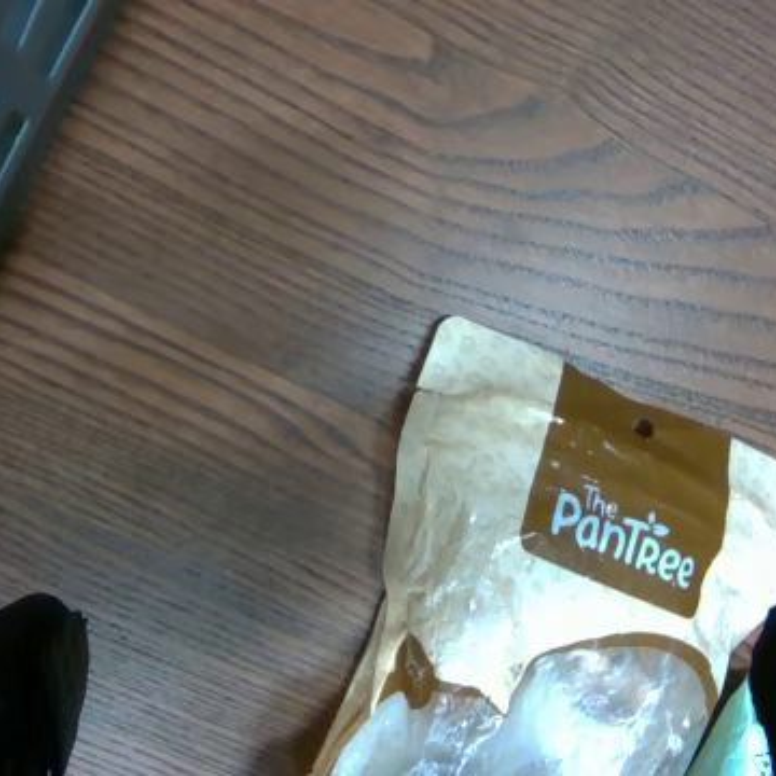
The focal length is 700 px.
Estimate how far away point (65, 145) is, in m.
0.220
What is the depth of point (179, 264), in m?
0.226
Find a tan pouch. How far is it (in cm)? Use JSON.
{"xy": [602, 531], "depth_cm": 21.6}
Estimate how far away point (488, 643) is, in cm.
21.0
